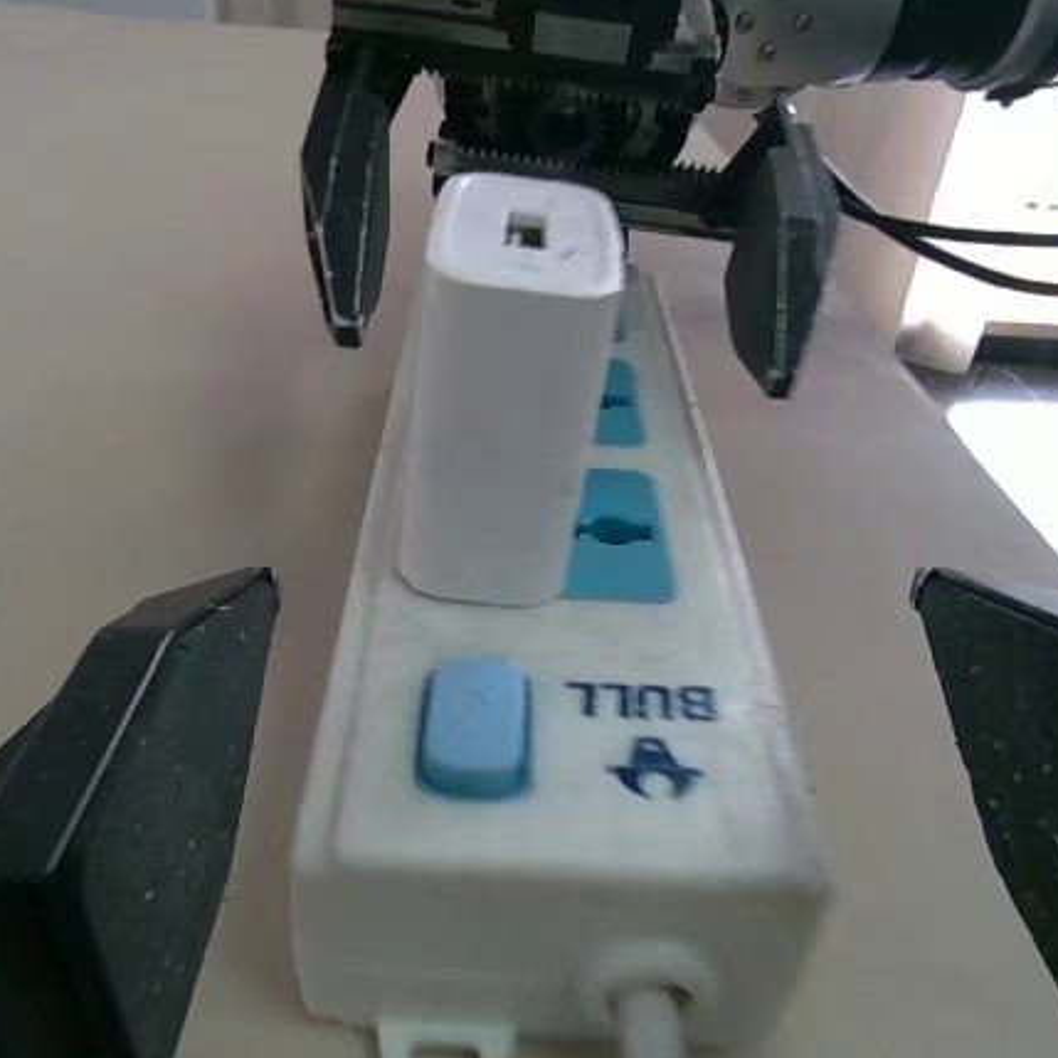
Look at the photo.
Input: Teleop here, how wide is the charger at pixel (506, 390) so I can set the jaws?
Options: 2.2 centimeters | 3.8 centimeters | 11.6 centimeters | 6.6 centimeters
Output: 2.2 centimeters
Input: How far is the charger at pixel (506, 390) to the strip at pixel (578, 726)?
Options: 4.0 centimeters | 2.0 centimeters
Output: 4.0 centimeters
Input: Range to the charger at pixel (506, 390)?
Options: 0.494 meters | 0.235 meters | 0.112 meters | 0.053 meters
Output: 0.112 meters
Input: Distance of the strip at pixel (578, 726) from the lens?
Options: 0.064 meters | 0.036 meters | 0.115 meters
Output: 0.115 meters
